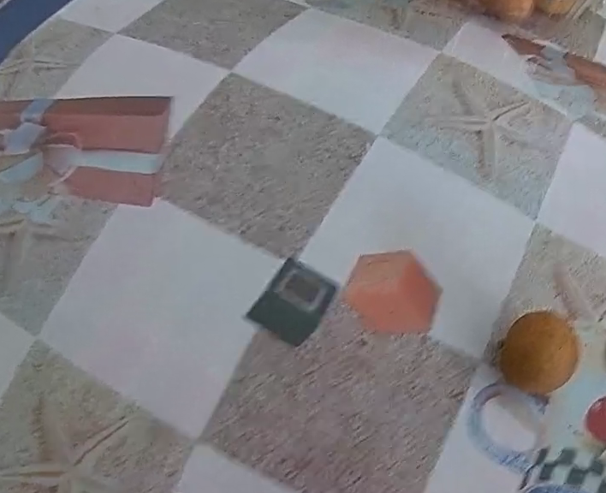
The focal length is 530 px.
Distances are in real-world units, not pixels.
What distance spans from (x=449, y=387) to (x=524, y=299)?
43mm

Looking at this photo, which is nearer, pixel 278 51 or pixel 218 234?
pixel 218 234

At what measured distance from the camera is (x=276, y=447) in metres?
0.148

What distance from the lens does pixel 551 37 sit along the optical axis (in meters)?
0.249

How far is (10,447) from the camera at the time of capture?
0.474 ft

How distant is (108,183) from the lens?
0.188 meters

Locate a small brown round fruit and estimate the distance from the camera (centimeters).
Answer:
(538, 352), 13.8 centimeters

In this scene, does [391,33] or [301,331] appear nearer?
[301,331]

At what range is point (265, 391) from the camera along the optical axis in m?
0.155

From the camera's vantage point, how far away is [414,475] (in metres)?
0.144

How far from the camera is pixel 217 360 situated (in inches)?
6.27

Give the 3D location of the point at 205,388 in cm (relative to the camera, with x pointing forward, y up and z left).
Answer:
(15.5, -4.2, 3.1)

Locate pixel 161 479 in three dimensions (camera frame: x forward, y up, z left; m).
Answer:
(0.142, -0.066, 0.045)

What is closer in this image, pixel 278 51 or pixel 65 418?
pixel 65 418

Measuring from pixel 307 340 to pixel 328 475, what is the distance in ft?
0.138

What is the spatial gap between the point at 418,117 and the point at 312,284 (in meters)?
0.084

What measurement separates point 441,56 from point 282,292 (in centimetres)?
13.5

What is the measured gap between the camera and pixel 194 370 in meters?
0.158
